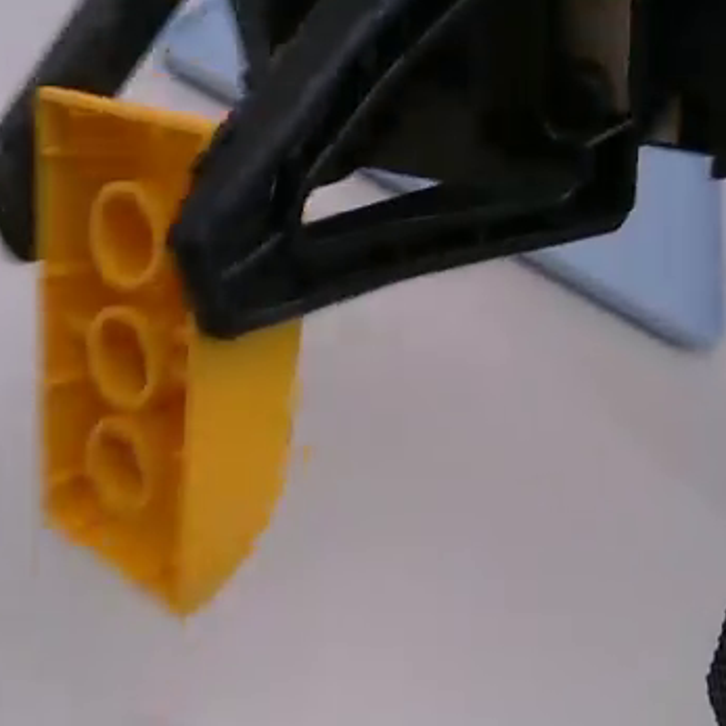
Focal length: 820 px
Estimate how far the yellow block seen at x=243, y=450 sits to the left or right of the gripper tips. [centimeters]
Left 1.0 cm
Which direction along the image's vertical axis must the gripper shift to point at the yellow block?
Up
